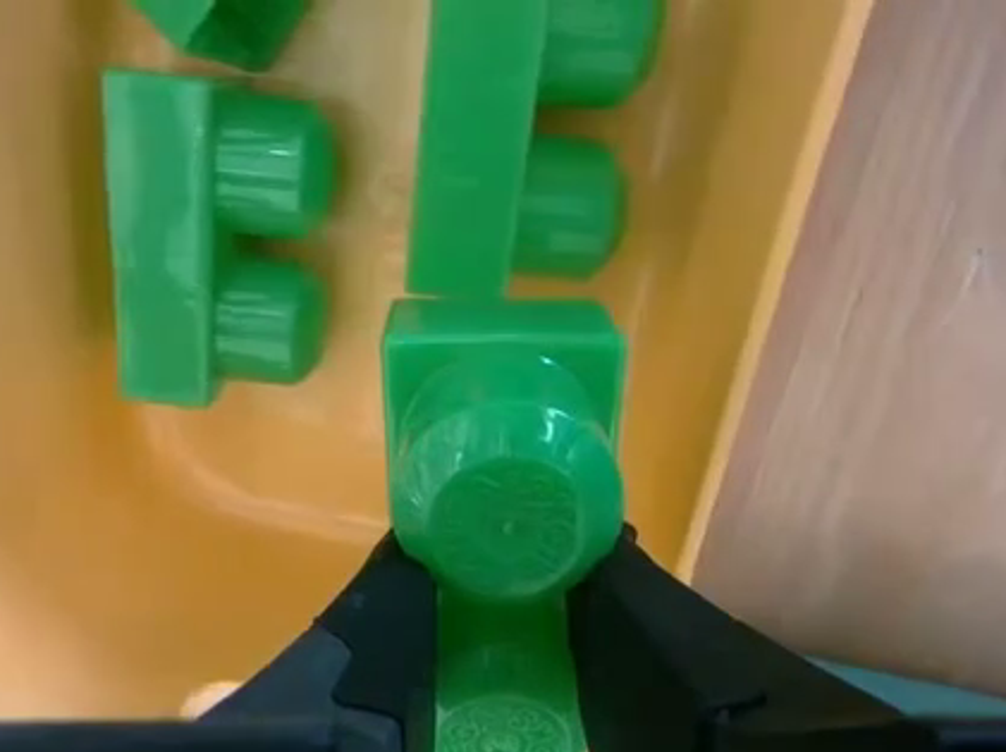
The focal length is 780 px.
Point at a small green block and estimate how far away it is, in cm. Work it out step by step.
Pixel: (522, 189)
Edge pixels: (422, 136), (610, 154)
Size in the image = sqrt((610 - 422)**2 + (154 - 136)**2) = 189 px
Physical size ~ 3.5 cm
Depth = focal length * physical size / size in the image = 780 * 3.5 / 189 = 14.4 cm
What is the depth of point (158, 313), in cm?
15.5
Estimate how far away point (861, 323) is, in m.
0.166
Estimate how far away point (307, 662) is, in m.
0.067
